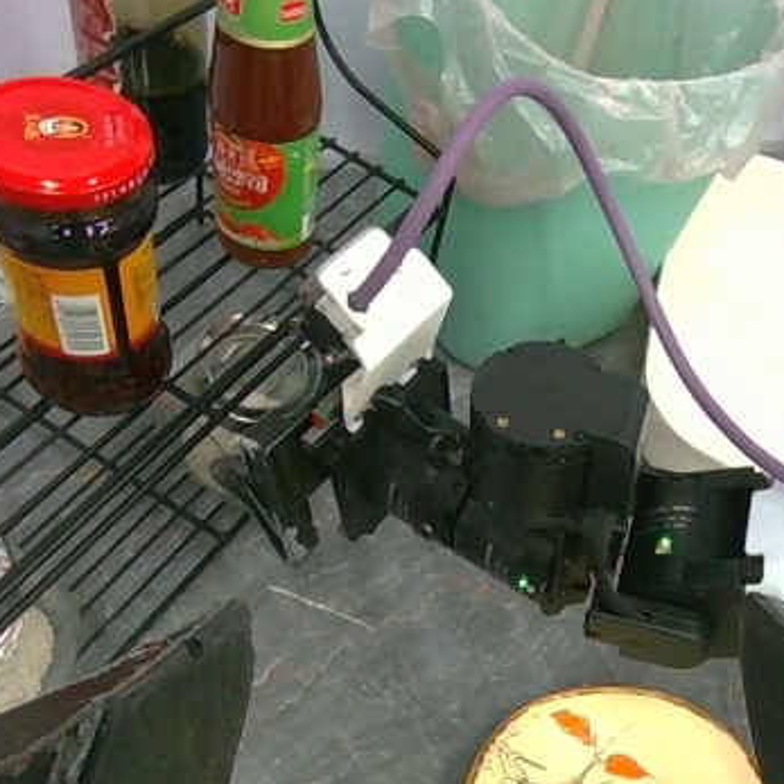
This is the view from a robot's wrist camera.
> When packing items in order from the camera's right side to its left side, would the gripper be packed after the sauce bottle at (263,50)?
no
> Suppose you trimmed away the right half of the picture. Would most of the red-lidded jar at (57,152) remain?
yes
> Seen from the camera, does reaching the sauce bottle at (263,50) from its left put the hand between the red-lidded jar at (57,152) and the sauce bottle at (263,50)?
yes
